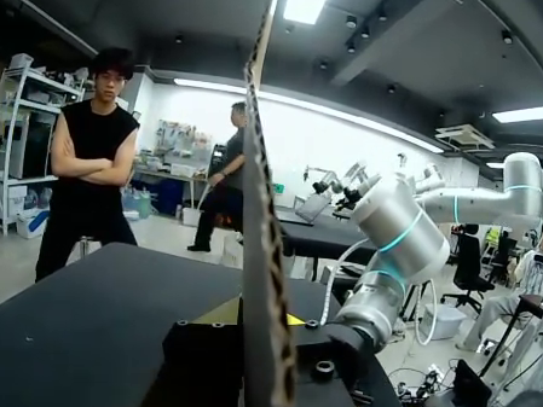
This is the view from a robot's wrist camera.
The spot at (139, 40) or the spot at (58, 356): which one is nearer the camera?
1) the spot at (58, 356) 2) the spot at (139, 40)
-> 1)
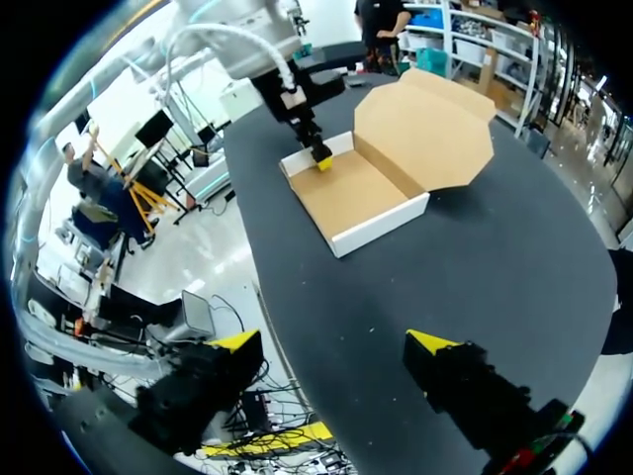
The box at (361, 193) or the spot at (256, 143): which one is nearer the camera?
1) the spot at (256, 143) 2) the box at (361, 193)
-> 2)
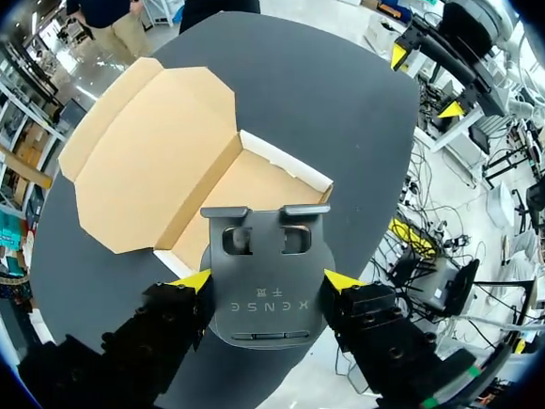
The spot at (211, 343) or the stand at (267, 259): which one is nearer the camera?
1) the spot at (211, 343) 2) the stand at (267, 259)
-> 2)
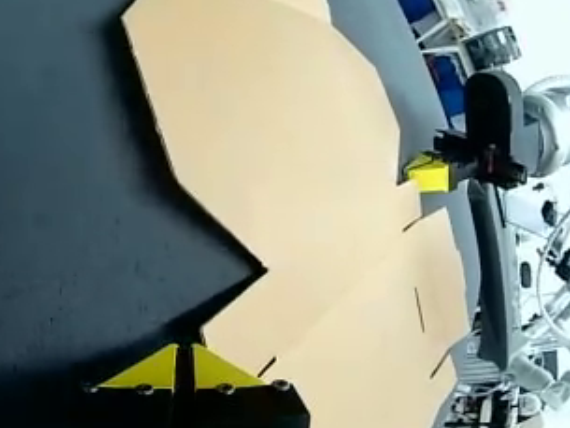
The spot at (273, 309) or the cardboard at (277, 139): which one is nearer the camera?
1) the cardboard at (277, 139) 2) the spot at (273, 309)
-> 2)
